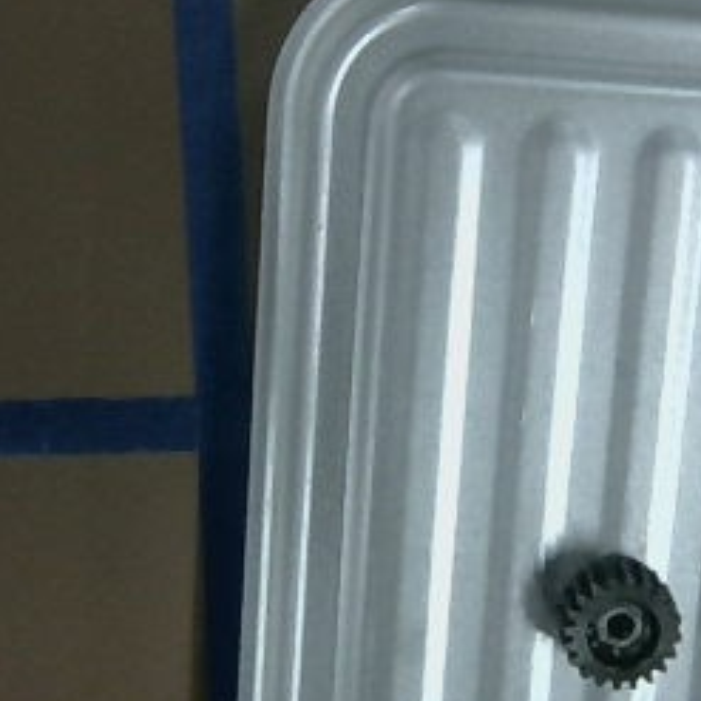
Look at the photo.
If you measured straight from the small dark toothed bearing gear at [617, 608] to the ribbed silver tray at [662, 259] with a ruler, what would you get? about 6.2cm
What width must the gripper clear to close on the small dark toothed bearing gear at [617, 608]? about 2.2cm
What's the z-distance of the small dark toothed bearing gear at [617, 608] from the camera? about 23.2cm
